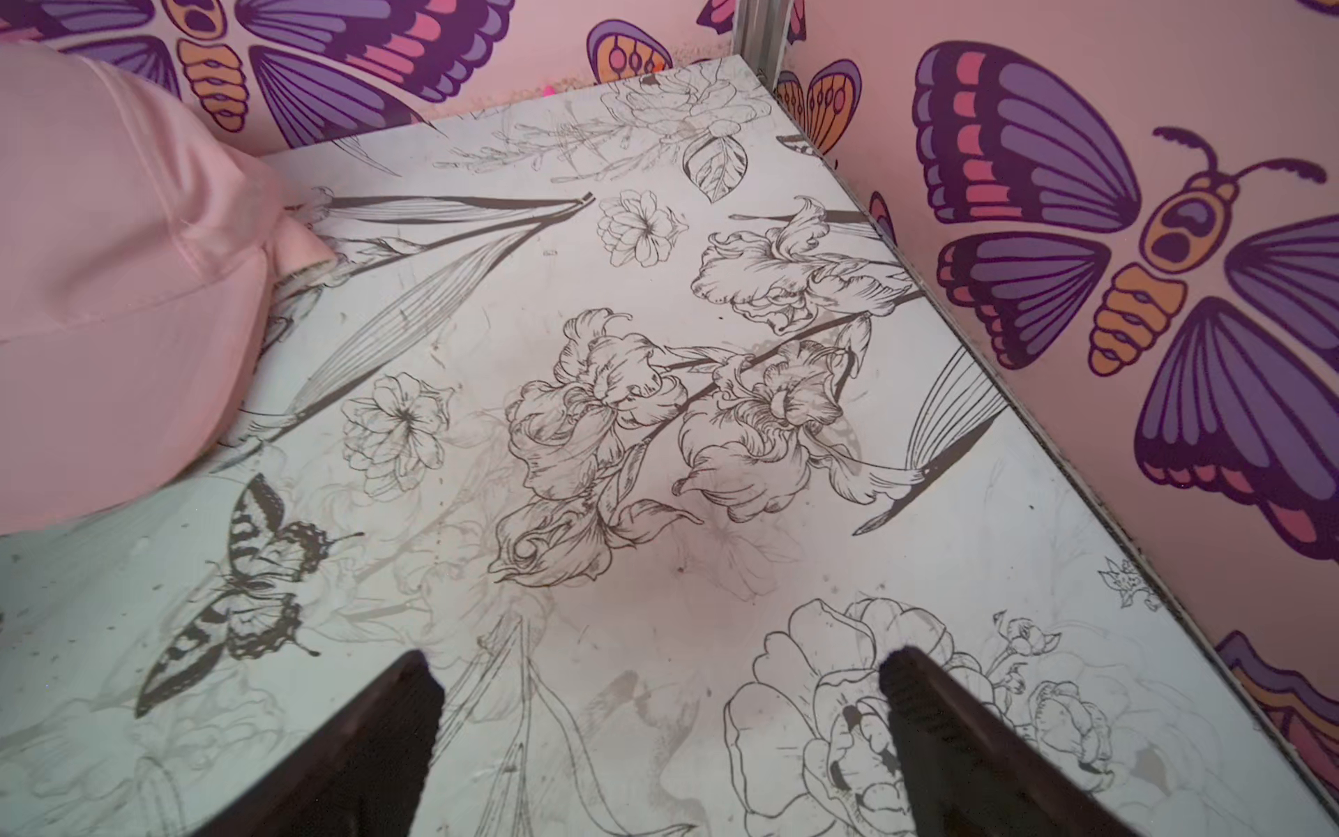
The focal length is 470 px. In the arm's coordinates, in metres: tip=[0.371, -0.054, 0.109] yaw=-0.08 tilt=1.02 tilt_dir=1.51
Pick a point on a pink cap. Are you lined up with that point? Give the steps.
Pink cap: pixel (123, 290)
Going straight down, the gripper lands at: (666, 701)
Error right in the image ≈ -0.242 m
Error up in the image ≈ 0.142 m
Image right, in the arm's axes = (cos(yaw), sin(yaw)) = (cos(-0.08), sin(-0.08)) = (0.997, -0.080)
Image up, in the arm's axes = (-sin(yaw), cos(yaw)) = (0.080, 0.997)
Move = error right × image right + error up × image up = -0.242 × (0.997, -0.080) + 0.142 × (0.080, 0.997) = (-0.230, 0.161) m
Goal = tip + move = (0.371, -0.054) + (-0.230, 0.161) = (0.141, 0.107) m
Length of the move = √((-0.230)² + 0.161²) = 0.281 m
Lined up (within 0.02 m)? 0.281 ≥ 0.02, so no
